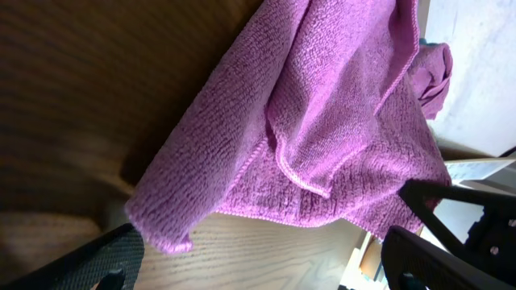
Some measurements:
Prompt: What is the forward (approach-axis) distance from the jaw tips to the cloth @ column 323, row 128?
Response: 3.3in

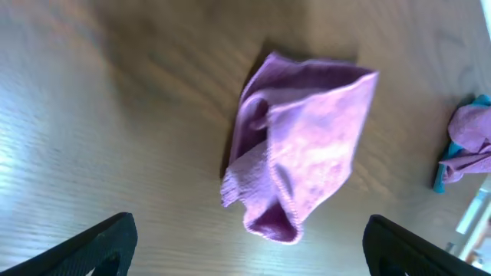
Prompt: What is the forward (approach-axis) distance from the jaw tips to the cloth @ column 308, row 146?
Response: 4.3in

